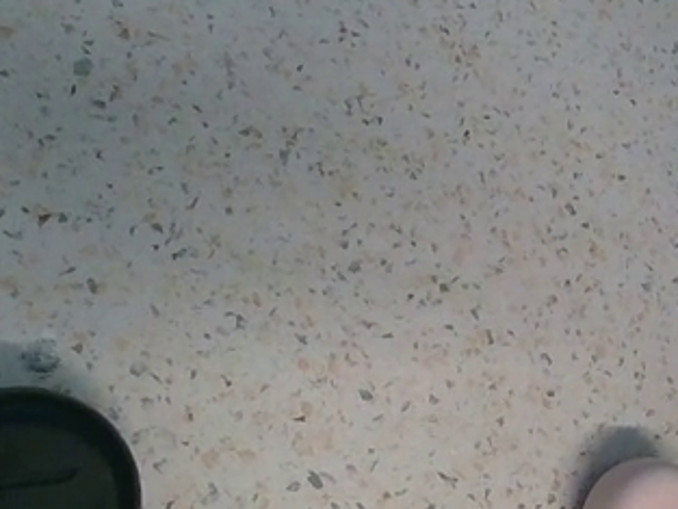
Question: Can you tell how far the spot at (507,325) is from the camera?
Answer: 254 millimeters.

Question: Can you tell how far the spot at (313,369) is from the camera?
Answer: 224 millimeters.

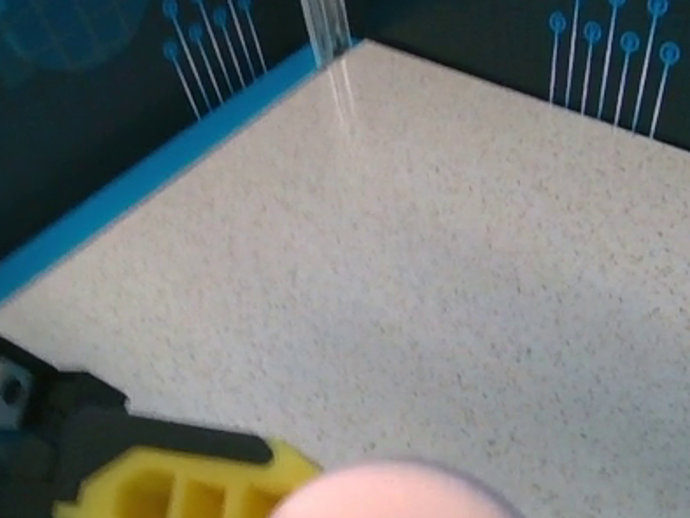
Question: Can you tell how far the spot at (526,466) is from the camera?
Answer: 468 millimeters.

Question: Can you tell how far the spot at (32,4) is from the camera?
Answer: 656 millimeters.

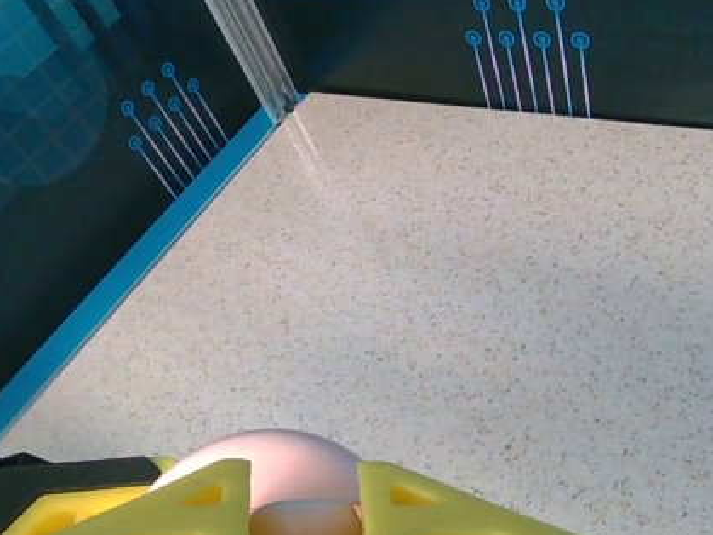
Question: Can you tell how far the spot at (676,79) is from the camera?
Answer: 602 millimeters.

Question: Can you tell how far the spot at (46,99) is from the camera?
Answer: 692 millimeters.

